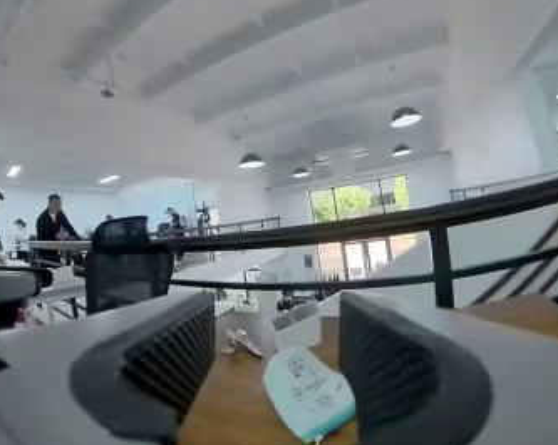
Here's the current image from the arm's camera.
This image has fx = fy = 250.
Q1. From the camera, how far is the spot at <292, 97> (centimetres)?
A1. 487.7

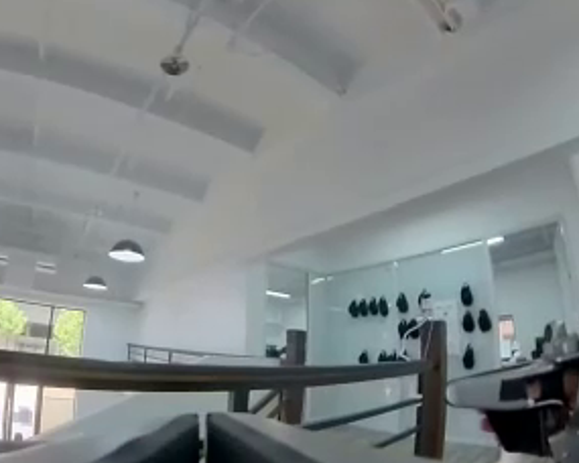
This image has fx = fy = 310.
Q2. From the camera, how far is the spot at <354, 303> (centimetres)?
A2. 478.8

